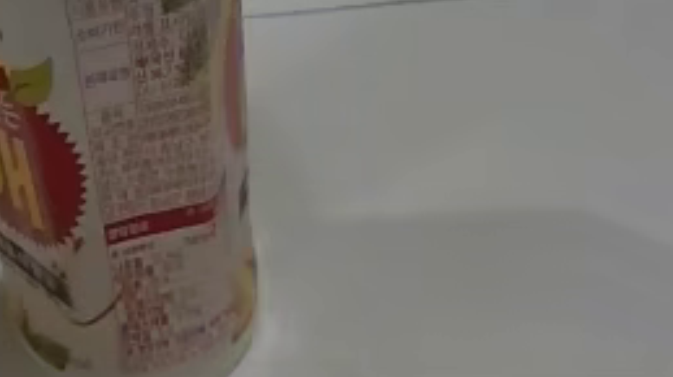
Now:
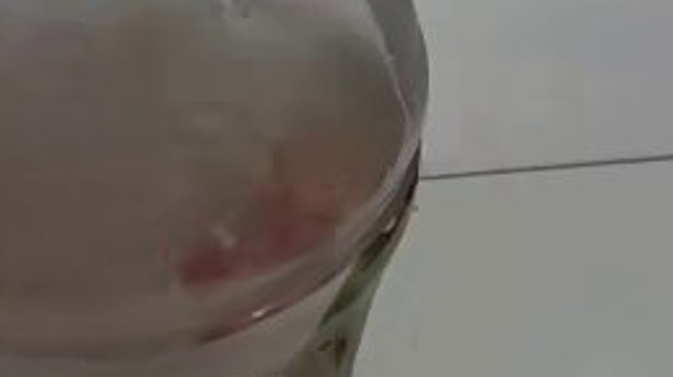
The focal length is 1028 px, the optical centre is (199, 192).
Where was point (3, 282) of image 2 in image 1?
out of view
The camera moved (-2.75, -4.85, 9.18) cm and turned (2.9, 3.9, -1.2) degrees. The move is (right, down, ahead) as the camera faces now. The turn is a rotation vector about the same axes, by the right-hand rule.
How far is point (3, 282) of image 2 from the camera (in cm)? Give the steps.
In image 1: out of view, so can't triangulate
Depth by eye ~ 8.4 cm
